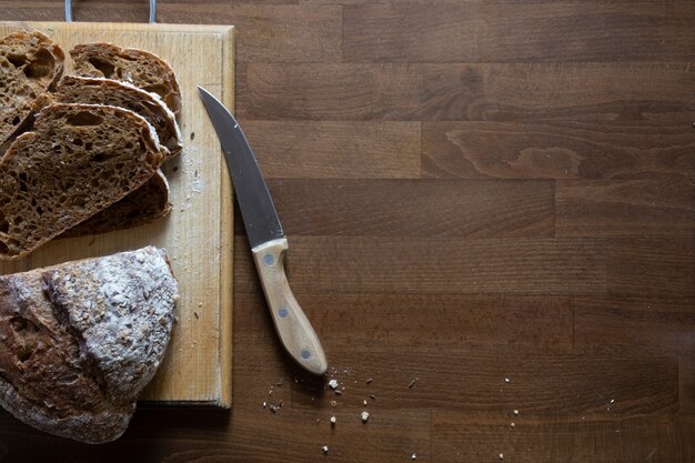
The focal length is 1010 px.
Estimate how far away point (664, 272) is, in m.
0.790
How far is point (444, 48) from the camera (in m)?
0.790
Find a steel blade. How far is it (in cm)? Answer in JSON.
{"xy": [244, 174], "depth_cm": 77.0}
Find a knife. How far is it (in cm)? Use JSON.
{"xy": [264, 240], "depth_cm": 77.1}
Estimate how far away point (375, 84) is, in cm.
78.8
